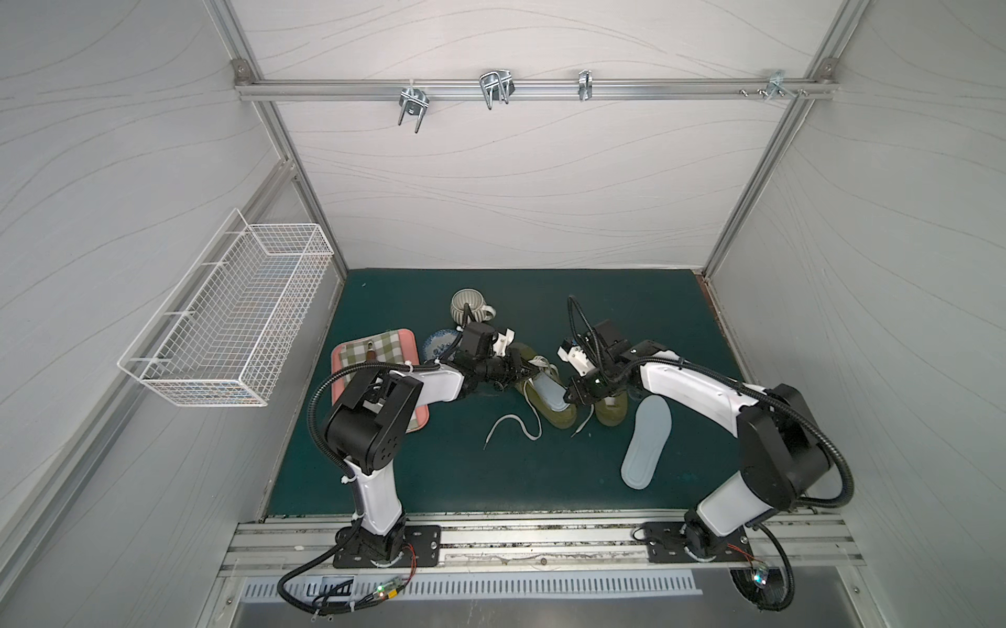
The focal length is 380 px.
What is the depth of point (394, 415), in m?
0.50
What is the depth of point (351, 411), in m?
0.52
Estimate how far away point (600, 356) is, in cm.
72.1
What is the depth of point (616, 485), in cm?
82.6
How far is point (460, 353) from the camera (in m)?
0.78
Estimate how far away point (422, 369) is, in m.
0.63
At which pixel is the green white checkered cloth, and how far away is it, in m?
(388, 348), 1.037 m
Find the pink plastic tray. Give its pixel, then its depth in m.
(408, 339), 1.063 m
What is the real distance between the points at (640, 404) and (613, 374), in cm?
32.6
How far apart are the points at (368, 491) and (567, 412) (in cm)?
46.0
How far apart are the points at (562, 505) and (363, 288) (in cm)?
84.0
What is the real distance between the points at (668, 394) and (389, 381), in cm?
42.8
